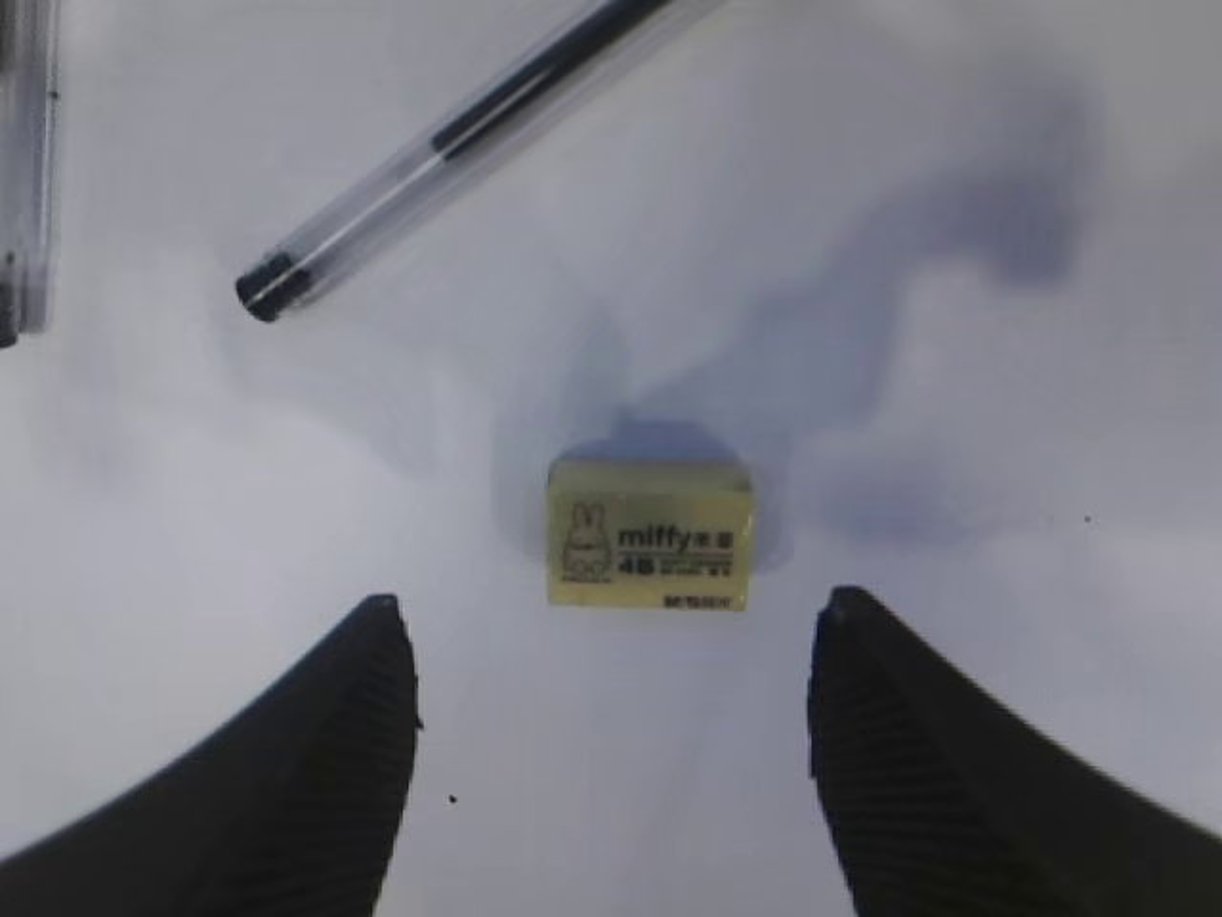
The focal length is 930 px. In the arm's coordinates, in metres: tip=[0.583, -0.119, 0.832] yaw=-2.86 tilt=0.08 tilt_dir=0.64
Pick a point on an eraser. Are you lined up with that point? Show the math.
Eraser: at (650, 537)
Going straight down, the gripper lands at: (614, 517)
Error right in the picture ~ 0.005 m
Error up in the picture ~ -0.004 m
Picture right, in the arm's axes = (cos(yaw), sin(yaw)) = (cos(-2.86), sin(-2.86)) = (-0.961, -0.278)
Picture up, in the arm's axes = (-sin(yaw), cos(yaw)) = (0.278, -0.961)
Move = error right * picture right + error up * picture up = 0.005 * (-0.961, -0.278) + (-0.004) * (0.278, -0.961) = (-0.006, 0.002) m
Target = tip + move = (0.583, -0.119) + (-0.006, 0.002) = (0.577, -0.117) m
Length of the move = sqrt((-0.006)**2 + 0.002**2) = 0.006 m
Lined up (within 0.02 m)? 0.006 < 0.02, so yes
